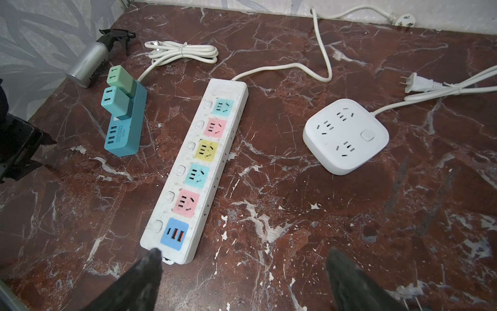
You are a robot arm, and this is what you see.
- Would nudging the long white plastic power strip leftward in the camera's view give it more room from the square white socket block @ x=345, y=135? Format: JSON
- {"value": "yes"}
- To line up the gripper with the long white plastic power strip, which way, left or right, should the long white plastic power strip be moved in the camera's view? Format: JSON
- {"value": "right"}
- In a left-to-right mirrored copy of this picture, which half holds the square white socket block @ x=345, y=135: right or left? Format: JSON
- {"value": "left"}
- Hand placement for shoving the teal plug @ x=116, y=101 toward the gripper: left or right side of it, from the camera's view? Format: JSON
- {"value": "left"}
